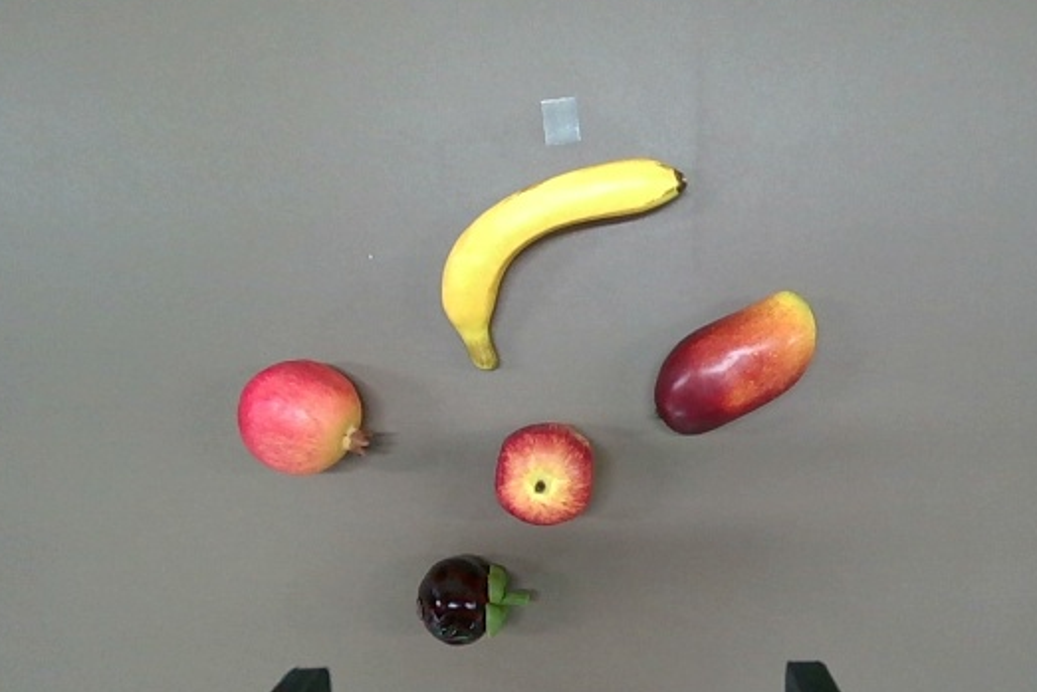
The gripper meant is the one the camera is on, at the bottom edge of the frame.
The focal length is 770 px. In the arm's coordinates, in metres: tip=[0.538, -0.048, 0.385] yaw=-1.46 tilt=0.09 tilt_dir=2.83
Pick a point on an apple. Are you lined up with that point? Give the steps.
Apple: pixel (548, 457)
Going straight down, the gripper lands at: (618, 385)
Gap right in the picture ≈ -0.045 m
Gap up in the picture ≈ -0.036 m
Picture right, in the arm's axes = (cos(yaw), sin(yaw)) = (cos(-1.46), sin(-1.46)) = (0.111, -0.994)
Picture up, in the arm's axes = (-sin(yaw), cos(yaw)) = (0.994, 0.111)
Move = gap right × picture right + gap up × picture up = -0.045 × (0.111, -0.994) + (-0.036) × (0.994, 0.111) = (-0.041, 0.041) m
Target = tip + move = (0.538, -0.048) + (-0.041, 0.041) = (0.497, -0.007) m
Distance to move = √((-0.041)² + 0.041²) = 0.058 m
Lined up (within 0.02 m)? 0.058 ≥ 0.02, so no
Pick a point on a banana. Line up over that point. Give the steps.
Banana: pixel (631, 185)
Going straight down, the gripper lands at: (618, 385)
Gap right in the picture ≈ 0.011 m
Gap up in the picture ≈ 0.138 m
Picture right, in the arm's axes = (cos(yaw), sin(yaw)) = (cos(-1.46), sin(-1.46)) = (0.111, -0.994)
Picture up, in the arm's axes = (-sin(yaw), cos(yaw)) = (0.994, 0.111)
Move = gap right × picture right + gap up × picture up = 0.011 × (0.111, -0.994) + 0.138 × (0.994, 0.111) = (0.138, 0.004) m
Target = tip + move = (0.538, -0.048) + (0.138, 0.004) = (0.676, -0.044) m
Distance to move = √(0.138² + 0.004²) = 0.138 m
Lined up already (within 0.02 m)? 0.138 ≥ 0.02, so no
